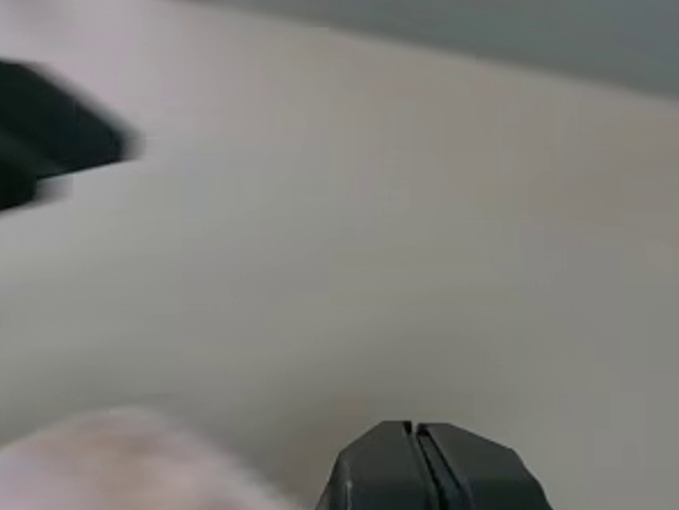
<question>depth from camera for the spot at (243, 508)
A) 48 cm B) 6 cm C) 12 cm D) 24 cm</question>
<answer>D</answer>
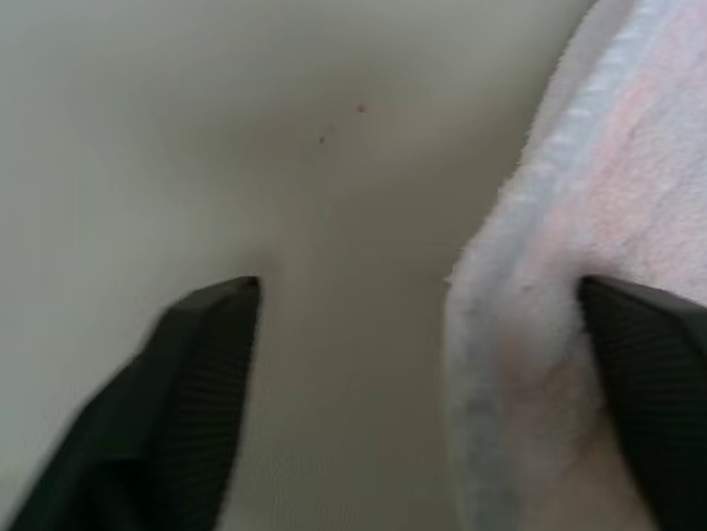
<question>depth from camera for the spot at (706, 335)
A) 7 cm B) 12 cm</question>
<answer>A</answer>
